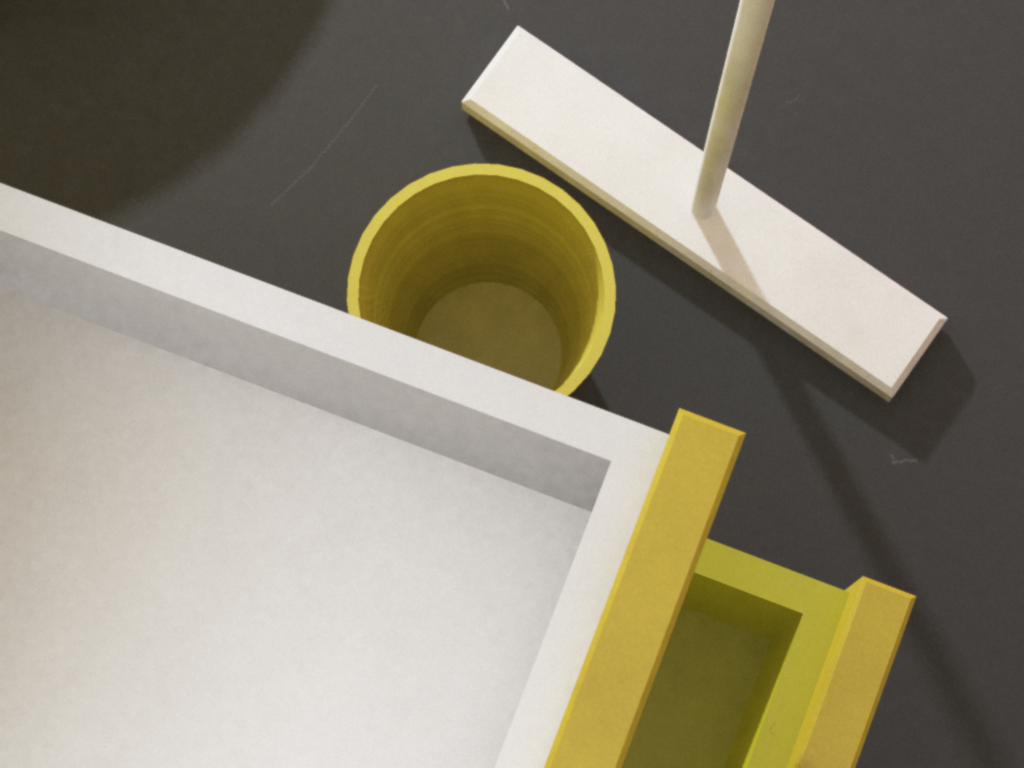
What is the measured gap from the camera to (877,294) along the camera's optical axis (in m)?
0.77

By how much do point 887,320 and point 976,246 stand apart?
41mm

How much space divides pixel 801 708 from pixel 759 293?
24.0cm

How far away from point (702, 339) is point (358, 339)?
342mm

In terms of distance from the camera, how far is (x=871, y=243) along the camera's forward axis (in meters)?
0.79

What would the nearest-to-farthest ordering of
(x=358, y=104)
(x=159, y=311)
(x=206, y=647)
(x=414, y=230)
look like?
(x=159, y=311) < (x=206, y=647) < (x=414, y=230) < (x=358, y=104)

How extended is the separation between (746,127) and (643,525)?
38.5 centimetres

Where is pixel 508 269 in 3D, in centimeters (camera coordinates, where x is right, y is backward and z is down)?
(-0.1, -77.0, -3.5)

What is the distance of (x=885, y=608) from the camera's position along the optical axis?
0.54 m

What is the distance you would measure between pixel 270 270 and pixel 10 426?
26.3 cm

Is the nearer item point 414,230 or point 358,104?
point 414,230

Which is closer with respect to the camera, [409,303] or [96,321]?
[96,321]

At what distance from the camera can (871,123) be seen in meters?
0.80

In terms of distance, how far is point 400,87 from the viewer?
2.621 feet

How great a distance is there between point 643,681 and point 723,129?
282mm

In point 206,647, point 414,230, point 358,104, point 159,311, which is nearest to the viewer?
point 159,311

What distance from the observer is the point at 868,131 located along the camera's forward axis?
31.29 inches

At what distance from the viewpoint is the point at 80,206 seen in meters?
0.79

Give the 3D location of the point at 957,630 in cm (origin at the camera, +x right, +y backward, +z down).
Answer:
(13.4, -76.8, 7.4)

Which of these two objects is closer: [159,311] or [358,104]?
[159,311]

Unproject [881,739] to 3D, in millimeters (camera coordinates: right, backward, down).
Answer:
(110, -763, 106)

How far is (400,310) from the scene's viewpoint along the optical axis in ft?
2.46

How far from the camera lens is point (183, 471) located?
530 millimetres
